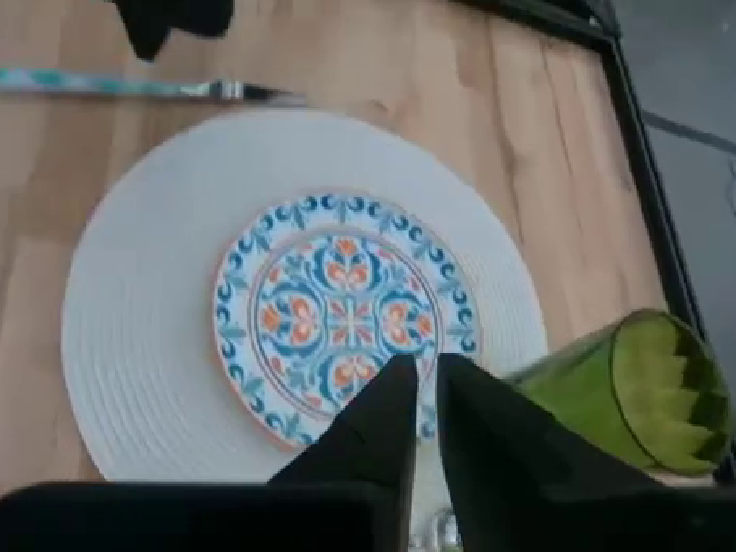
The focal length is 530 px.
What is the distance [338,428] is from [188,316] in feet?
0.980

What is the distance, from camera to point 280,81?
454 millimetres

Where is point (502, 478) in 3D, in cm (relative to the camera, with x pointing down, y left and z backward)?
(2.6, -1.7, -6.6)

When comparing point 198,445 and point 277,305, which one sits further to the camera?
point 277,305

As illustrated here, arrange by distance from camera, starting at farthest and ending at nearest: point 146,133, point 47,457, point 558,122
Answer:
point 558,122 > point 146,133 > point 47,457

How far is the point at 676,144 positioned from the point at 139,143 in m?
2.417

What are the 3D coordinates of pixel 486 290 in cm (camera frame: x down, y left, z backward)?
(1.3, -10.3, -45.5)

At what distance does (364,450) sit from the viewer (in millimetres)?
64

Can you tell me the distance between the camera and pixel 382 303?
40.4cm

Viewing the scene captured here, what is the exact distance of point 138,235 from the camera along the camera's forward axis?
0.354 metres

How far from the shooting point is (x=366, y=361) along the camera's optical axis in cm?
38.0

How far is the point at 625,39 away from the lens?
7.740ft

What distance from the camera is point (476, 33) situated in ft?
1.927

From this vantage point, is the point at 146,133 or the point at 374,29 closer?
the point at 146,133

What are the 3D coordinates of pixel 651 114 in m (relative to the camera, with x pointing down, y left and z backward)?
(-0.692, -1.212, -2.230)

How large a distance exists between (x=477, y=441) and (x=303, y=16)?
0.501 metres

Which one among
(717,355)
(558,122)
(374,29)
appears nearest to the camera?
(374,29)

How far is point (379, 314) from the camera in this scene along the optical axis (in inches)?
15.70

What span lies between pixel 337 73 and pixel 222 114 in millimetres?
122

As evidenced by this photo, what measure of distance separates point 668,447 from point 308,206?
0.935 ft

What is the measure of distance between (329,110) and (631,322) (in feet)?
0.994

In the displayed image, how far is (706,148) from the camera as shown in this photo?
90.84 inches
